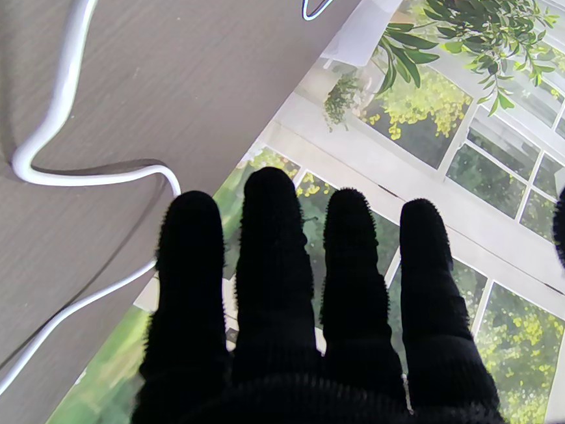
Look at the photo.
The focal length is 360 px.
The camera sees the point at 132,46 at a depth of 22 centimetres.
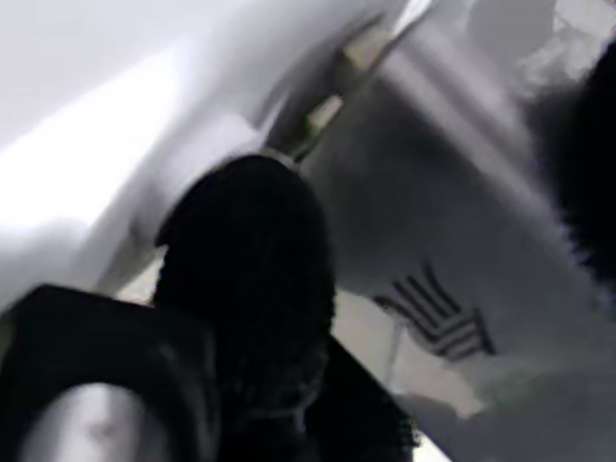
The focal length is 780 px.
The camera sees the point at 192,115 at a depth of 7 centimetres.
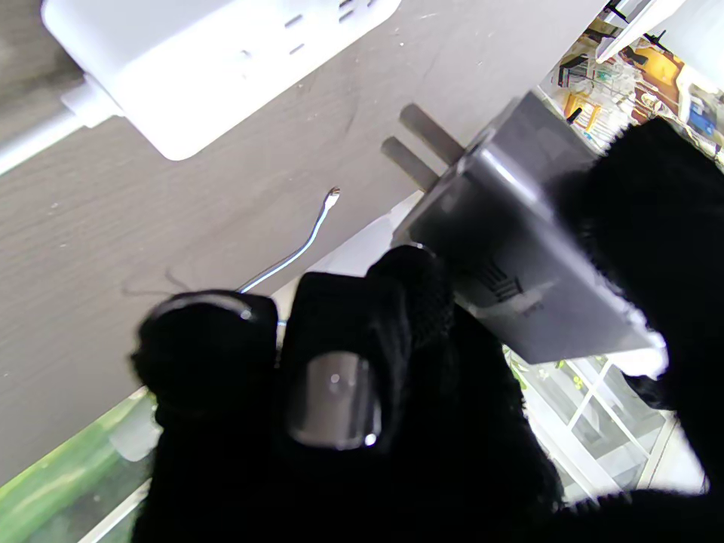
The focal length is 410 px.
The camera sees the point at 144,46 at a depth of 11 centimetres.
